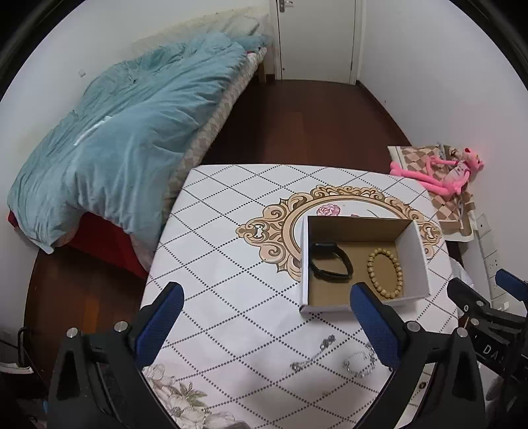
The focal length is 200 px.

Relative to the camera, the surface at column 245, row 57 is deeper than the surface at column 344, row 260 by fifty-seven centimetres.
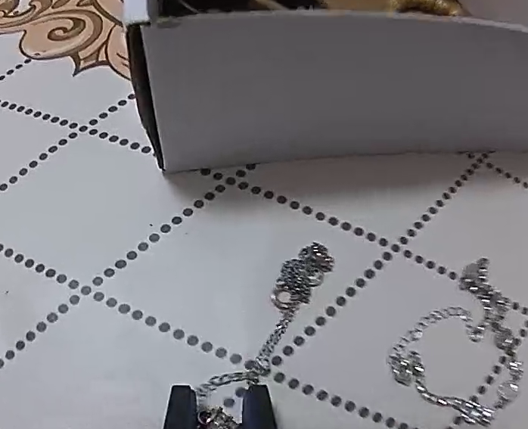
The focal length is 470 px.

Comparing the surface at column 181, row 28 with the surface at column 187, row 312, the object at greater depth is the surface at column 187, row 312.
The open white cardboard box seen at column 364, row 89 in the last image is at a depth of fourteen centimetres.
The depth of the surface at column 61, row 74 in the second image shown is nineteen centimetres.
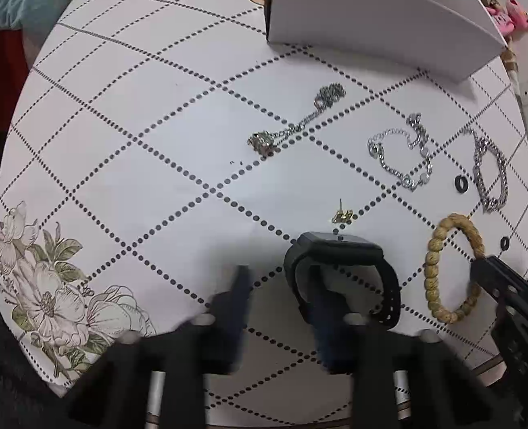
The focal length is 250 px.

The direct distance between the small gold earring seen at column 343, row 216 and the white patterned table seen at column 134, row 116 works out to fifteen centimetres.
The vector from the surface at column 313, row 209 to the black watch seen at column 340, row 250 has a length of three centimetres.
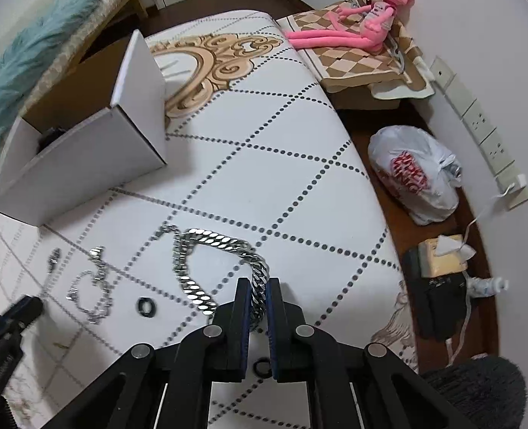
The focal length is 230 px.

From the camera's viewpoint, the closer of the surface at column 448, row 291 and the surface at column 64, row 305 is the surface at column 64, row 305.
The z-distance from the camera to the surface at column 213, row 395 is eleven centimetres.
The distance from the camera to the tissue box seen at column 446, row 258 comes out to forty-four centimetres.
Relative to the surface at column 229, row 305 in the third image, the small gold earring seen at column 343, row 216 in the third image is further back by five centimetres.
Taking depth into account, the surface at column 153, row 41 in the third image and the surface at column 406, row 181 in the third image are twenty-one centimetres apart.
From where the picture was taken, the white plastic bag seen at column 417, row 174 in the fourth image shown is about forty-three centimetres away.
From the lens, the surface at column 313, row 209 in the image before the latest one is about fourteen centimetres away.
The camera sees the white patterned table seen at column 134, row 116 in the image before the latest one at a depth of fourteen centimetres.
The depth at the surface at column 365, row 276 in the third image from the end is fifteen centimetres.
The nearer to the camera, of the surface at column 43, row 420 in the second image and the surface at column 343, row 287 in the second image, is the surface at column 43, row 420 in the second image.
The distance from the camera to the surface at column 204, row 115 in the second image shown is fourteen centimetres.
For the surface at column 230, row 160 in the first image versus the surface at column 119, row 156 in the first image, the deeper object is the surface at column 230, row 160 in the first image.
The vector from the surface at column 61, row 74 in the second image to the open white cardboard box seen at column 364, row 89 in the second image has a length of thirteen centimetres.
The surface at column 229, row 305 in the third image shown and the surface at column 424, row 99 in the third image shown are nineteen centimetres apart.
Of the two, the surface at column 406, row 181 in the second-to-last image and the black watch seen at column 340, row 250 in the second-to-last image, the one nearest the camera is the black watch seen at column 340, row 250 in the second-to-last image.
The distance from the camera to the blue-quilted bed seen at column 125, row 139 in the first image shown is thirty centimetres.
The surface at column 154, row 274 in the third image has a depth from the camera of thirteen centimetres.
